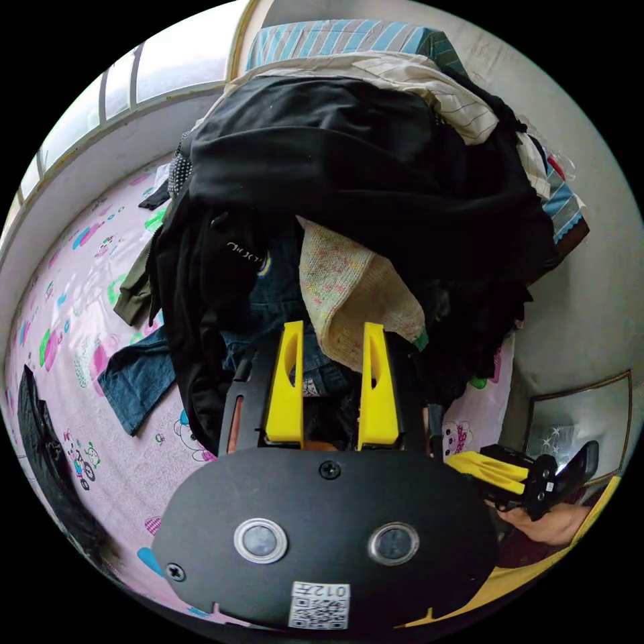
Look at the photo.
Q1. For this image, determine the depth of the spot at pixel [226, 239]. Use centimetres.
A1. 16.3cm

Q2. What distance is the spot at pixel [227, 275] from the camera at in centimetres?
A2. 18.3cm

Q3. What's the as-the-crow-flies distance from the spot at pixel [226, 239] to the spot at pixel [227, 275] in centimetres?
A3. 3.8cm

